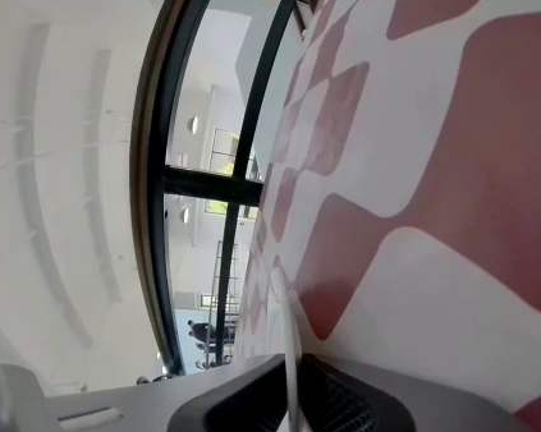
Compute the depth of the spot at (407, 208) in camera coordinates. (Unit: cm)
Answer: 6.4 centimeters.
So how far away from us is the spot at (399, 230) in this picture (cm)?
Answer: 6.5 centimeters.
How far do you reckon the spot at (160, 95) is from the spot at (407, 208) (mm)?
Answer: 458 millimeters.
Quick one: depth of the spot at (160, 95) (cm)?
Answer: 34.7 centimeters.
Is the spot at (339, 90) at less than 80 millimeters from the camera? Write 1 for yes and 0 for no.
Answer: 0
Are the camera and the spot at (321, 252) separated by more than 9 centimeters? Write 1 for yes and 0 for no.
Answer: 1
